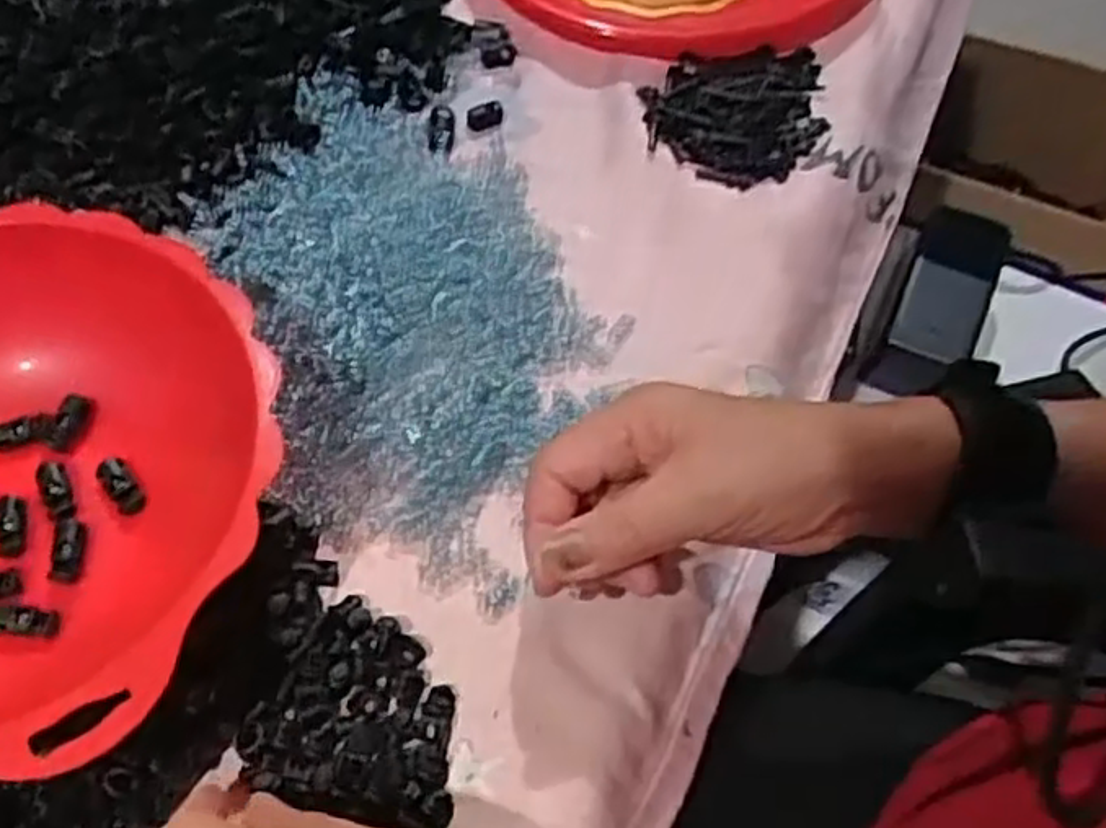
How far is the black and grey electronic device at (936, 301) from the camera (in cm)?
68.4
